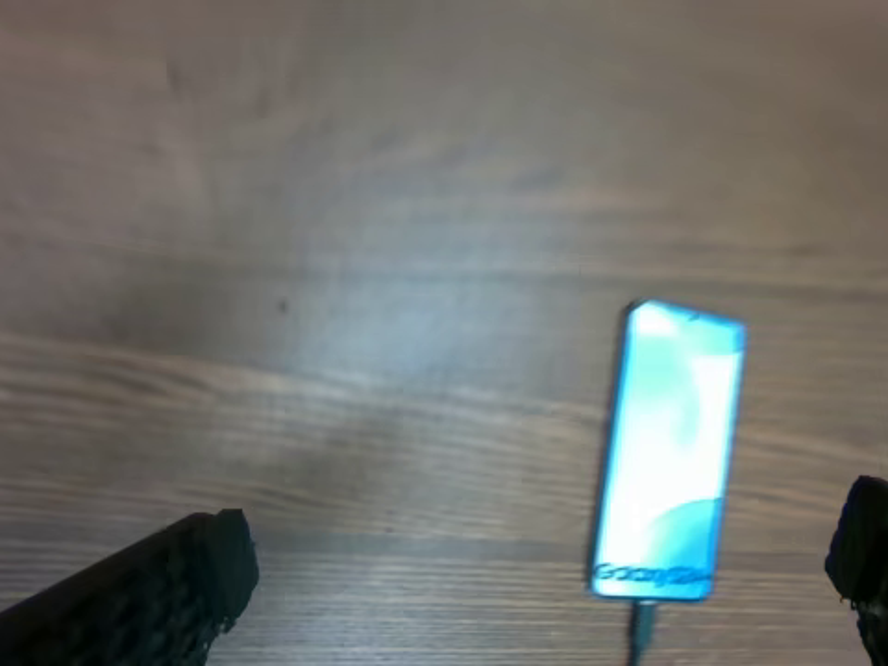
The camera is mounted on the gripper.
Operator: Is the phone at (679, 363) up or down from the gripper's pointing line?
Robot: down
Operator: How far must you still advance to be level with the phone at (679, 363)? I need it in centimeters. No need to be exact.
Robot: 22
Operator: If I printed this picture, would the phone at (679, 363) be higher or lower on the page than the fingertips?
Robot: higher
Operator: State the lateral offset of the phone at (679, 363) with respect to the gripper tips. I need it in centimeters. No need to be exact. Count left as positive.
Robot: -9
